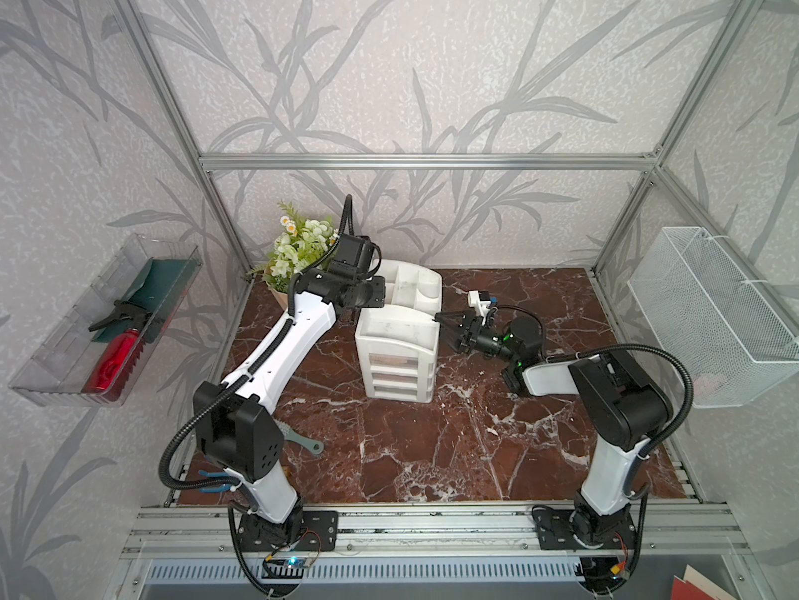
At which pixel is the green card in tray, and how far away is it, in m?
(162, 282), 0.777 m
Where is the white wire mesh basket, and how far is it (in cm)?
(735, 336), 61.8 cm
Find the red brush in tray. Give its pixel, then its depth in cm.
(110, 377), 56.6 cm
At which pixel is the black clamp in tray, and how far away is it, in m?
(138, 315), 0.666 m
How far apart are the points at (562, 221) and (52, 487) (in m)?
1.311
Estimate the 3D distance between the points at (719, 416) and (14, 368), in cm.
128.7
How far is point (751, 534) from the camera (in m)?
0.735
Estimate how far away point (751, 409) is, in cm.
72.3
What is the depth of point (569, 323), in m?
1.099
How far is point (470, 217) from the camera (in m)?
1.126
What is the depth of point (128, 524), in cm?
75.2
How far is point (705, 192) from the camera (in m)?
0.842
